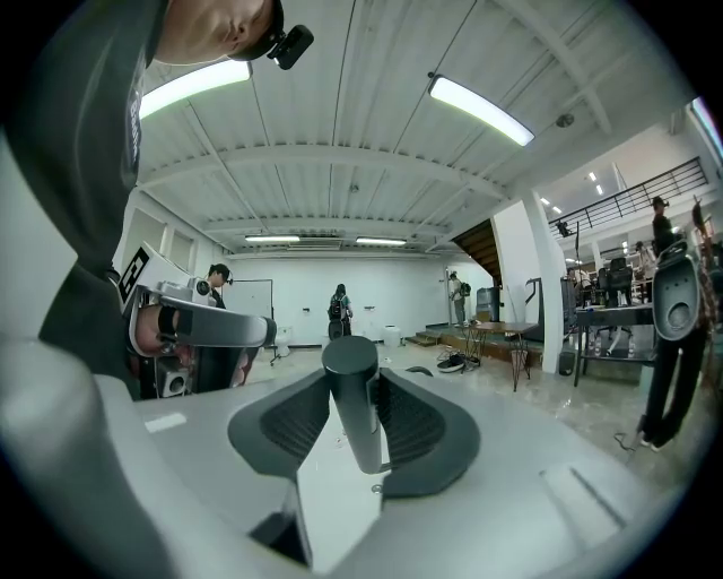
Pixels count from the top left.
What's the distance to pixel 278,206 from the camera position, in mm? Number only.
2820

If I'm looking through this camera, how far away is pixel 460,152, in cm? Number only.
166

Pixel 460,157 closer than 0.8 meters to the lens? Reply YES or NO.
NO

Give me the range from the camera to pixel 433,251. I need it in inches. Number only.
199

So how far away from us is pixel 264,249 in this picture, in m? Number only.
4.42

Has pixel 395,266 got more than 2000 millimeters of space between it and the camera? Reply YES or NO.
YES

